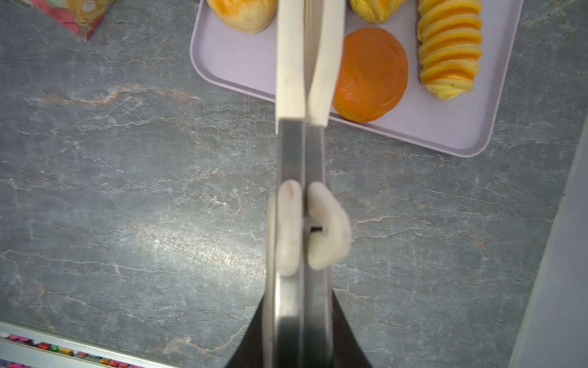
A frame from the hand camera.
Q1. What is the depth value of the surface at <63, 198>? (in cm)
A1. 24.0 cm

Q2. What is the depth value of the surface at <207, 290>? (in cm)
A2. 25.5 cm

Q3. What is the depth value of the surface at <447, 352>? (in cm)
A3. 28.3 cm

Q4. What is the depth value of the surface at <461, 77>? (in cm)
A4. 23.5 cm

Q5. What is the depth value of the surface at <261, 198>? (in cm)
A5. 25.7 cm

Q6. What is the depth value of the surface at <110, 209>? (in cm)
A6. 24.4 cm

